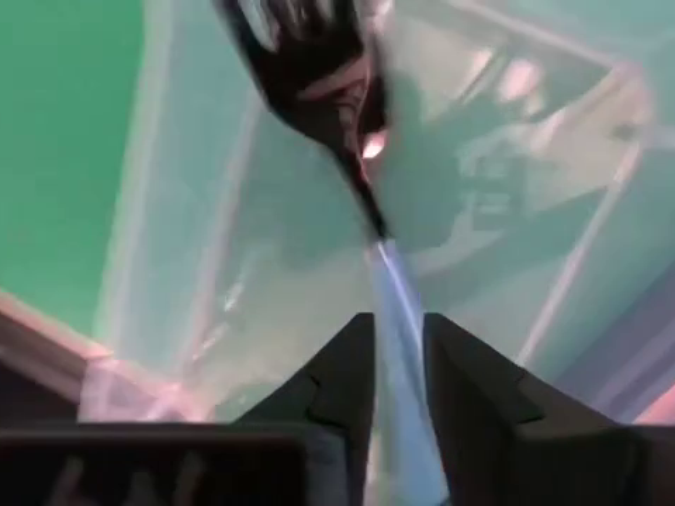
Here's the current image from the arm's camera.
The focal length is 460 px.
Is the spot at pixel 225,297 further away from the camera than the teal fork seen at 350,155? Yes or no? Yes.
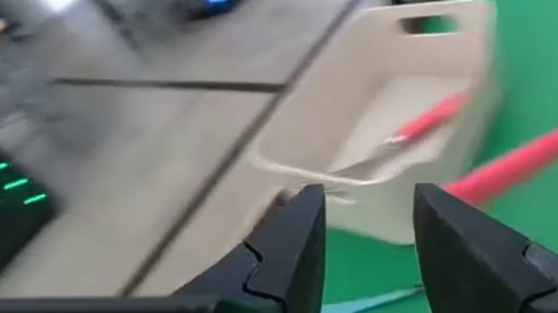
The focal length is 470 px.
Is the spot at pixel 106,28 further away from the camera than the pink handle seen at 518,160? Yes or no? Yes.
